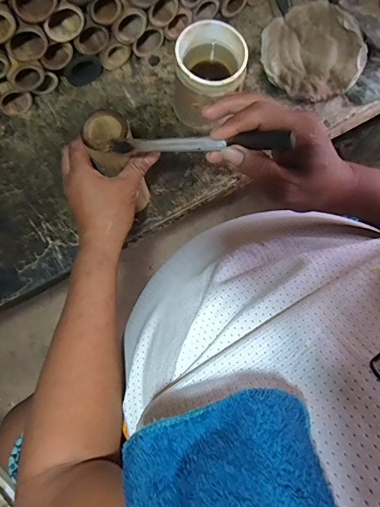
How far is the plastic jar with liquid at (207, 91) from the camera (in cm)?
54.9
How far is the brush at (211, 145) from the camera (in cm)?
34.7
